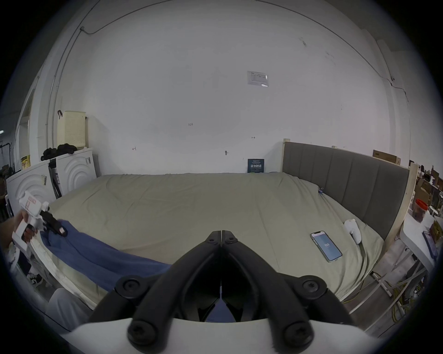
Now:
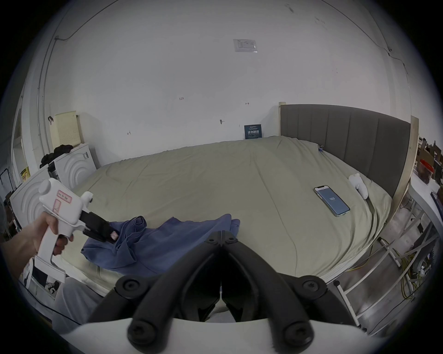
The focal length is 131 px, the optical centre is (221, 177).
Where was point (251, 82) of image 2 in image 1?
[259, 116]
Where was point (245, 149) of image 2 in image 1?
[247, 184]
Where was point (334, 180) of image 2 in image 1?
[331, 225]
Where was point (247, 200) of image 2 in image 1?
[247, 243]
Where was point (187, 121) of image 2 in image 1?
[193, 148]
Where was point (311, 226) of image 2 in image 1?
[305, 271]
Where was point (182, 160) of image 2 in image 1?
[185, 189]
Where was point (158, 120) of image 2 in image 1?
[165, 142]
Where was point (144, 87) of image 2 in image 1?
[156, 106]
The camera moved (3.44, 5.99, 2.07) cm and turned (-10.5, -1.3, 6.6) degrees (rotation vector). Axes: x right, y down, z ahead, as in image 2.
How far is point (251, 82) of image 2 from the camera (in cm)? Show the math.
Same point in image 1: (259, 116)
Lens distortion: too large to triangulate
Estimated depth ≈ 102.5 cm
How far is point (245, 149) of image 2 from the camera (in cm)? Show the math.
Same point in image 1: (247, 184)
Lens distortion: small
With the camera's turn undone = (247, 184) rotated by (10.5, 1.3, -6.6) degrees = (250, 157)
Parallax in y = 157 − 149 = 8 px, too small to triangulate
Estimated depth ≈ 83.8 cm
